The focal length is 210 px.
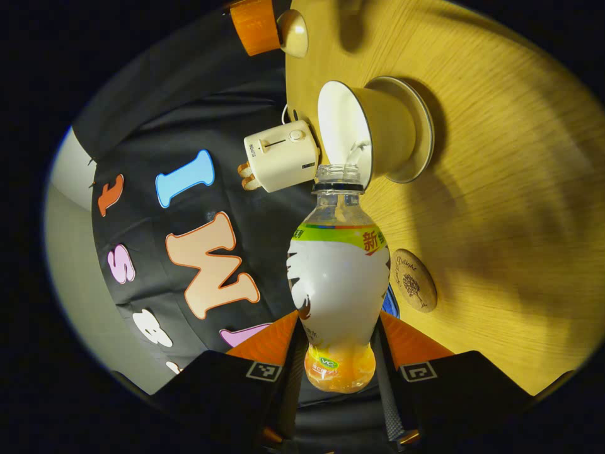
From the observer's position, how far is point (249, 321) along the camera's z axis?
2.027 feet

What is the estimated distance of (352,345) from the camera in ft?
0.315

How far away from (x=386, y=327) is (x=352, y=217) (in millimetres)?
77

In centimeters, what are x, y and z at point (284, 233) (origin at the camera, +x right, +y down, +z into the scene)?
(-6.2, 2.5, 68.2)

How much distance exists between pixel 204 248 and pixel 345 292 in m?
0.704

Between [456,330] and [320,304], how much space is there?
0.187 meters

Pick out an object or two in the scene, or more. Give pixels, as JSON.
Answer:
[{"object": "round wooden coaster", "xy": [414, 289]}, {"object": "water bottle", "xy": [338, 277]}, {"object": "white teacup", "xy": [367, 135]}]

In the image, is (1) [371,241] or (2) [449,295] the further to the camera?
(2) [449,295]

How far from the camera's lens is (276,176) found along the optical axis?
476 millimetres

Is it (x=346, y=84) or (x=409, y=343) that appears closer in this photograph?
(x=409, y=343)

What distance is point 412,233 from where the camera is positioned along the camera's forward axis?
19.0cm

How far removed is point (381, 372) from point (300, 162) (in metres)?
0.438

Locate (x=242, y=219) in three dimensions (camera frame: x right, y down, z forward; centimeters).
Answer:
(-21.4, -2.9, 69.9)

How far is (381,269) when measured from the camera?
0.295 ft

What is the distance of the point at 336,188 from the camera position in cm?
9.5

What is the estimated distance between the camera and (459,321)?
0.139m

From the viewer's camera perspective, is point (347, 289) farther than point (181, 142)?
No

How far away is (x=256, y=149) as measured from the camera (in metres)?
0.417
